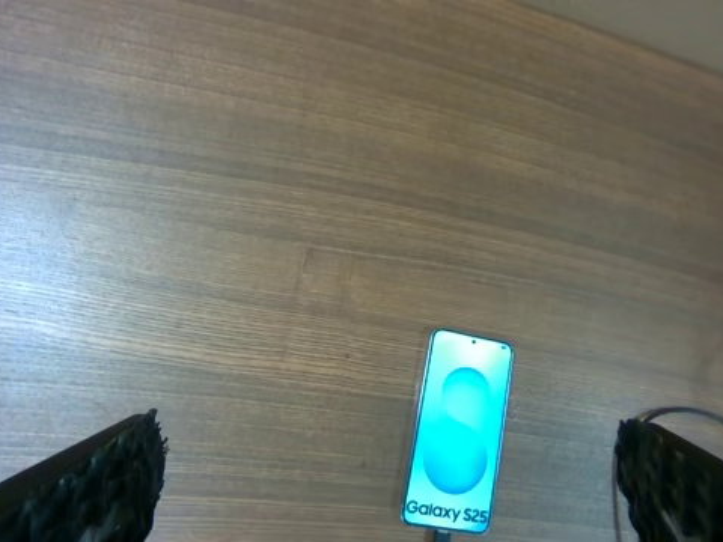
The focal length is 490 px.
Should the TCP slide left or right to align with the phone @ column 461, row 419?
right
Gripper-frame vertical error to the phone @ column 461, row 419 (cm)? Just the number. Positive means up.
-19.5
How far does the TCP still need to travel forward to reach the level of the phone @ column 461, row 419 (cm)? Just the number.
21.8
